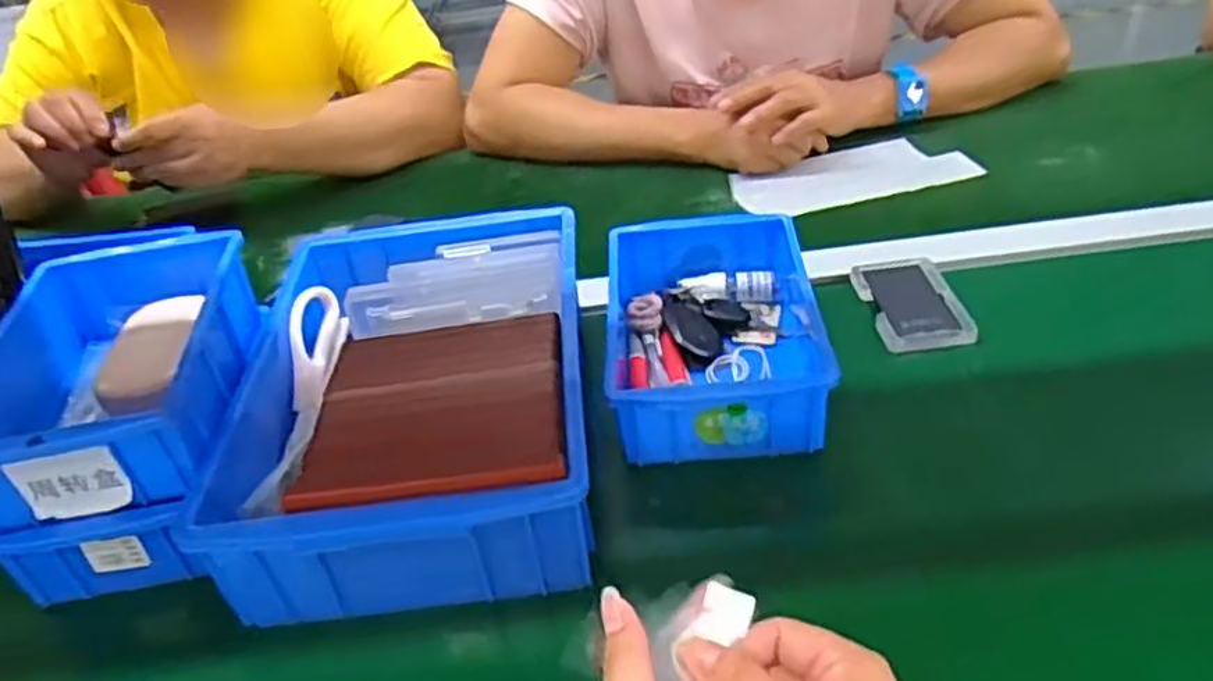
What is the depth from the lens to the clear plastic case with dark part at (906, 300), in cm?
63.6
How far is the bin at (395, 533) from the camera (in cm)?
55.7
